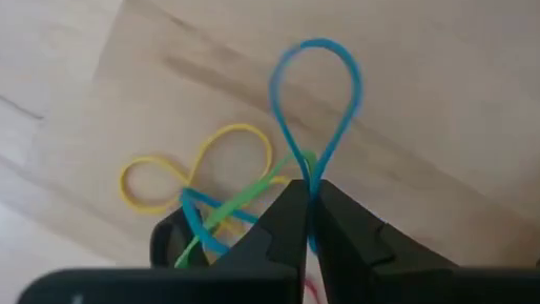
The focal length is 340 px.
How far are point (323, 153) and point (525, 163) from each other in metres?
0.081

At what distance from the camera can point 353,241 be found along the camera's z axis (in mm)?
68

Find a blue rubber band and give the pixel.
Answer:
(317, 97)

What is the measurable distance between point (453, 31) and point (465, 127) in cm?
3.7

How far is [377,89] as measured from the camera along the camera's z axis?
130 millimetres

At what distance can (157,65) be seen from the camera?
5.42 inches

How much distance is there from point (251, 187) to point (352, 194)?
4.3 cm

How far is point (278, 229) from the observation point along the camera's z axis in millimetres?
69

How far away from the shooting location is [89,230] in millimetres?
167

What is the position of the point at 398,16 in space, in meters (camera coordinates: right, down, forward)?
(0.047, -0.050, 0.121)

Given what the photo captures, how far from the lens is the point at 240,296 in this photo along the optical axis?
3.7 cm

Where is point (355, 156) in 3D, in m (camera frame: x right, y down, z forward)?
(0.035, 0.002, 0.140)

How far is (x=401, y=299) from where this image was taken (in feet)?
0.163

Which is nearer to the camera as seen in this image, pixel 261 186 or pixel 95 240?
pixel 261 186

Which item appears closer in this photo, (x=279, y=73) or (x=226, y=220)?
(x=279, y=73)

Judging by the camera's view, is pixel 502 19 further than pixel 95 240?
No

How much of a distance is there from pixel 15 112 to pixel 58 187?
38 millimetres

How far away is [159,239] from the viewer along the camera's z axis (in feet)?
0.473
